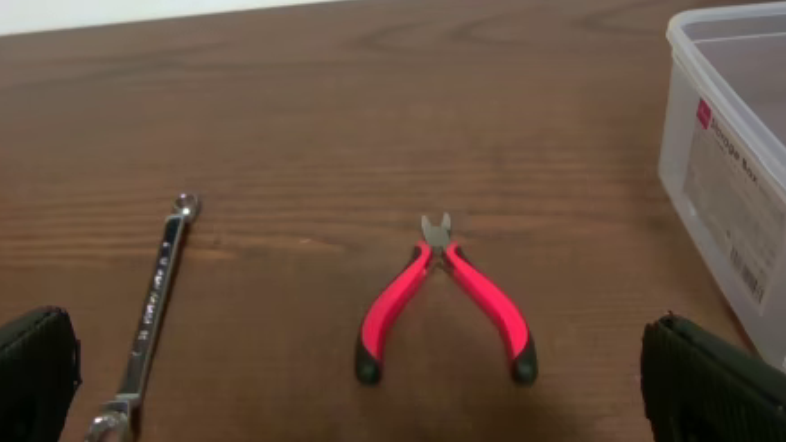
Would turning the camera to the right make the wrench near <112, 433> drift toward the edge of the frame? Yes
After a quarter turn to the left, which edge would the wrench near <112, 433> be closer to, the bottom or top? Bottom
